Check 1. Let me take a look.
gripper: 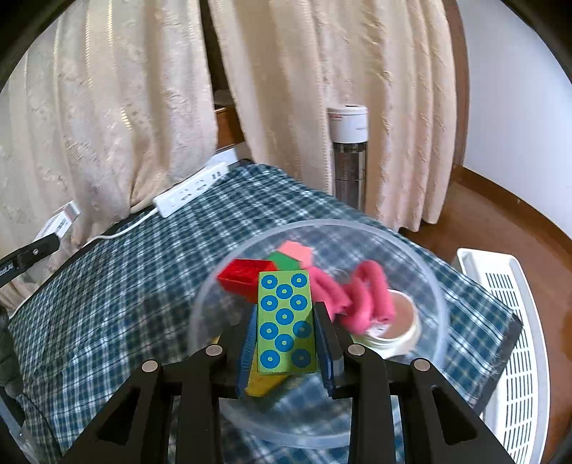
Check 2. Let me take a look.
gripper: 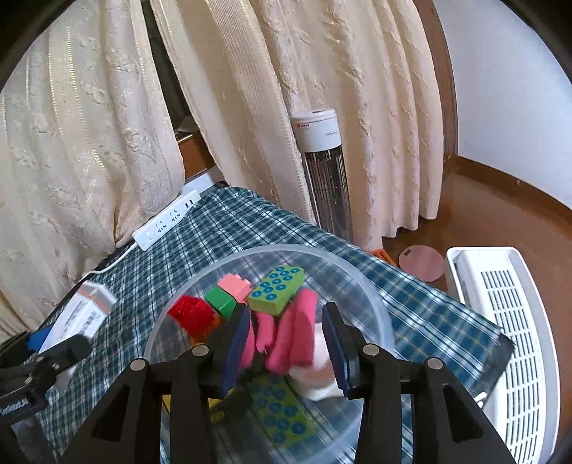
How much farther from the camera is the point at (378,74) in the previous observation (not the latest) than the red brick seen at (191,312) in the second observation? 33.1 cm
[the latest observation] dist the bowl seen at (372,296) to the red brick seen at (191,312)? 15.1 cm
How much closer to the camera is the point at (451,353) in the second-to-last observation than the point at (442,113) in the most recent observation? 109.4 cm
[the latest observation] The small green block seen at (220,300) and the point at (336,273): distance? 12.0 cm
